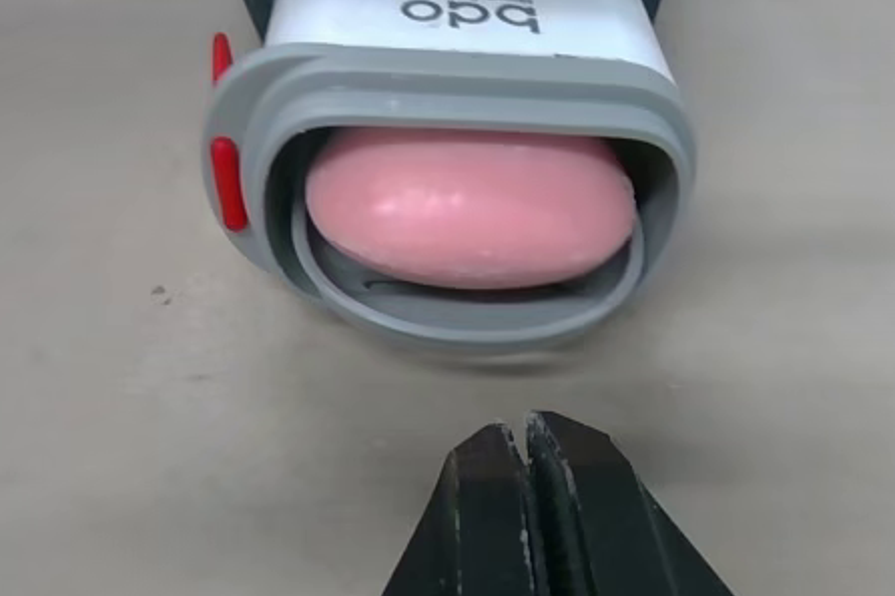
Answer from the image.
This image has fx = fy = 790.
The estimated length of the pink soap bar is 1.9 inches.
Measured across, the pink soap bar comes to 0.9 inches.
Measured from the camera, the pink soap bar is 4.4 inches away.
